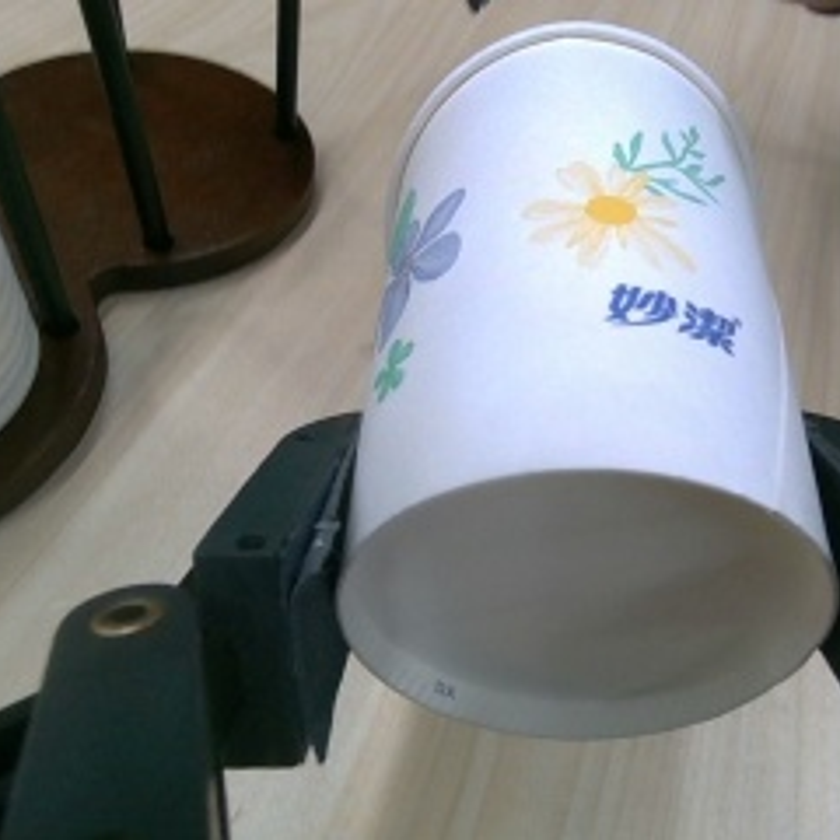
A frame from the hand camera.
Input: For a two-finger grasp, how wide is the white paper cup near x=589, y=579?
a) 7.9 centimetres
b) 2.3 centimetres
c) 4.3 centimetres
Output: c
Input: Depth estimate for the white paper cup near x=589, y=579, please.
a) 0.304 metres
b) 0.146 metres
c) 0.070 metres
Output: c
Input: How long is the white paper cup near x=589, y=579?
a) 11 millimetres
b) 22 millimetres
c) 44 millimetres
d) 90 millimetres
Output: d
